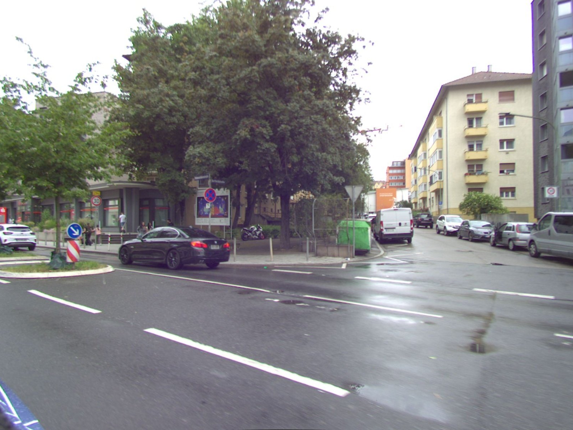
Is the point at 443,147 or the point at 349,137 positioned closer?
the point at 349,137

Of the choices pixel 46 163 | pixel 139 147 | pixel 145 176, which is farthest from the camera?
pixel 145 176

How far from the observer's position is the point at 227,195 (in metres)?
19.5

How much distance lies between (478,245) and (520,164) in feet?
99.9

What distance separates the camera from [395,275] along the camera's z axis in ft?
73.4

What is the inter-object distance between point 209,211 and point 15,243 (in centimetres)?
1098

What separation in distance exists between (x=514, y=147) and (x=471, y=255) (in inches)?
1425

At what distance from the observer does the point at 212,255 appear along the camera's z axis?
11144mm

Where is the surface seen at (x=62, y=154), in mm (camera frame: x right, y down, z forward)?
(-6743, -1776, 10713)

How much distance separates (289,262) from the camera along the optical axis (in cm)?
1430

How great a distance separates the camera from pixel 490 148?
4524cm

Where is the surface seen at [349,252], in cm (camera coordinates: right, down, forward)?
(267, 154, 1511)

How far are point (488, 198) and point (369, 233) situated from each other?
95.5ft

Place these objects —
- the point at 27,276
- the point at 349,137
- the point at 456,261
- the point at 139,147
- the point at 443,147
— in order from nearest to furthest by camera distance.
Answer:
the point at 27,276
the point at 456,261
the point at 349,137
the point at 139,147
the point at 443,147

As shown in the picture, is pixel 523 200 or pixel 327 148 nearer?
pixel 327 148

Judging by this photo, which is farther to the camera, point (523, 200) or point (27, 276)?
point (523, 200)

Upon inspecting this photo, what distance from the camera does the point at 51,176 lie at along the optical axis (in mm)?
9992

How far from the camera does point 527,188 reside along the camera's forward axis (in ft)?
145

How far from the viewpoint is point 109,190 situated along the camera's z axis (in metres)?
31.6

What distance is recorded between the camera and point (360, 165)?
82.9 ft

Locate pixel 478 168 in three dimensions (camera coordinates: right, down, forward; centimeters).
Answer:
(2452, -579, 4567)

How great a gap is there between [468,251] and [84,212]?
35377mm

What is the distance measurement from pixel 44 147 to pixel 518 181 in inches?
1957
